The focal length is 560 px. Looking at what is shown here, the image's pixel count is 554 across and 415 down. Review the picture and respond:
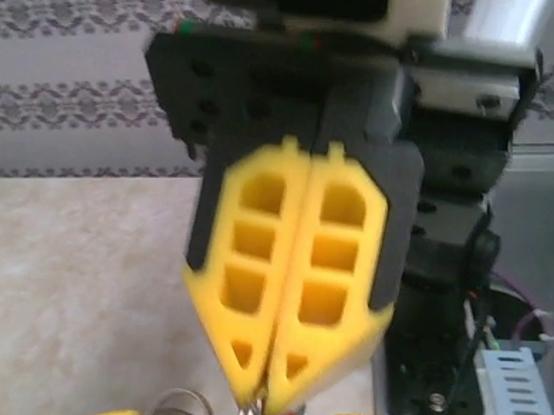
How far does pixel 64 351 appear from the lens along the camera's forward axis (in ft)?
1.620

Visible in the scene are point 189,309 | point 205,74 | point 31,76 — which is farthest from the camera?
point 31,76

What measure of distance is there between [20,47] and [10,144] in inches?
6.14

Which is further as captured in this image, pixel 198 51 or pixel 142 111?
pixel 142 111

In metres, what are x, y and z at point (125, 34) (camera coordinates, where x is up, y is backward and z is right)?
(0.217, -0.701, -0.191)

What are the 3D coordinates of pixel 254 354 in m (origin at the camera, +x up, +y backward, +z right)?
(-0.034, -0.127, -0.005)

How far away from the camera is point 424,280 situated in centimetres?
41.9

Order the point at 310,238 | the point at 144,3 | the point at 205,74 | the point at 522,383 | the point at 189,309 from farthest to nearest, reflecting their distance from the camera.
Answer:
the point at 144,3
the point at 189,309
the point at 522,383
the point at 205,74
the point at 310,238

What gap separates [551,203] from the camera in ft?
2.082

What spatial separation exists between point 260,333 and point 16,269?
548mm

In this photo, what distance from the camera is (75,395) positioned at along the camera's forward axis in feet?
1.484

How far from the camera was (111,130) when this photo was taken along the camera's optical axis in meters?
0.780

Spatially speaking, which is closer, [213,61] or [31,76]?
[213,61]

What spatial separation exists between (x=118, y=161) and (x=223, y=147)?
2.316ft

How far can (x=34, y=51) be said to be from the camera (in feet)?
2.378

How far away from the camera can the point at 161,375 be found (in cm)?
46.7

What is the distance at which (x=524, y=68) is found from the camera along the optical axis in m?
0.144

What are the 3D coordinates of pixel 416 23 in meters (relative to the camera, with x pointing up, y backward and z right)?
(0.046, -0.145, 0.035)

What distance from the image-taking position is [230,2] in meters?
0.131

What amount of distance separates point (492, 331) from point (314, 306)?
1.348 ft

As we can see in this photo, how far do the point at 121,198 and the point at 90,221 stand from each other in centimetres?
5.4

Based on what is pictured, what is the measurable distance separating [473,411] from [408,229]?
0.349 meters

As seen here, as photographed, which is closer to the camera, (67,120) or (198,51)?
(198,51)
